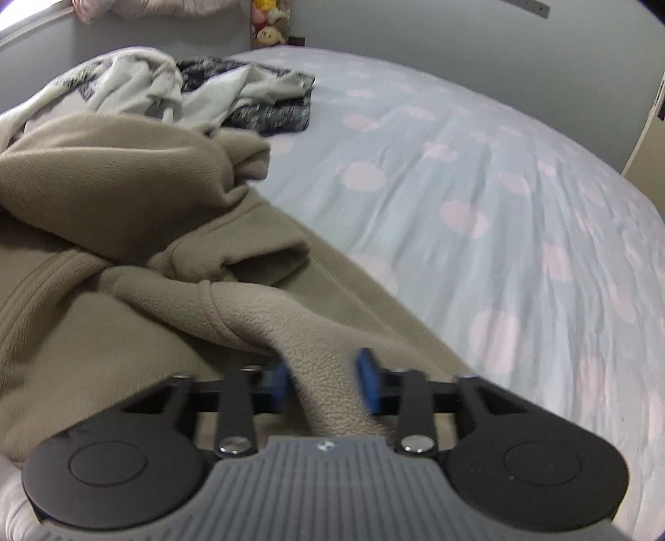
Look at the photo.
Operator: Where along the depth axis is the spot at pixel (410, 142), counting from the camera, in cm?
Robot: 47.5 centimeters
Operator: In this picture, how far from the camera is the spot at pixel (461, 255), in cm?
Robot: 31.3 centimeters
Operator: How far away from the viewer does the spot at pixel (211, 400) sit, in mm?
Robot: 83 millimeters
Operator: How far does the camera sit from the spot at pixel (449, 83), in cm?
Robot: 83.9 centimeters
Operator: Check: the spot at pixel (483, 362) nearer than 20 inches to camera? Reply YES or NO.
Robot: YES
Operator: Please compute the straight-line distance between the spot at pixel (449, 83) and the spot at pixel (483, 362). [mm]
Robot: 993 millimeters
